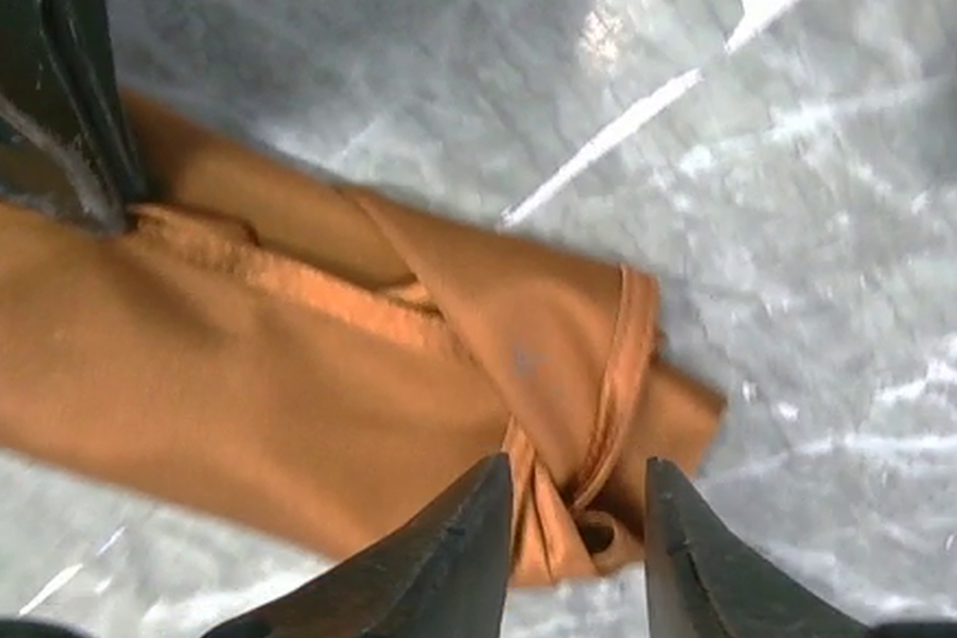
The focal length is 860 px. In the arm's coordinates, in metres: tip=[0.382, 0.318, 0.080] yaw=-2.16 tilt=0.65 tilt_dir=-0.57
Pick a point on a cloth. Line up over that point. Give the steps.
Cloth: at (293, 355)
Going straight down, the gripper lands at: (586, 410)
Offset right in the picture ≈ -0.064 m
Offset up in the picture ≈ 0.014 m
Picture right, in the arm's axes = (cos(yaw), sin(yaw)) = (cos(-2.16), sin(-2.16)) = (-0.556, -0.831)
Picture up, in the arm's axes = (-sin(yaw), cos(yaw)) = (0.831, -0.556)
Move = offset right × picture right + offset up × picture up = -0.064 × (-0.556, -0.831) + 0.014 × (0.831, -0.556) = (0.047, 0.045) m
Target = tip + move = (0.382, 0.318) + (0.047, 0.045) = (0.429, 0.363) m
Length of the move = √(0.047² + 0.045²) = 0.065 m
Lined up before moving (within 0.02 m)? 0.065 ≥ 0.02, so no
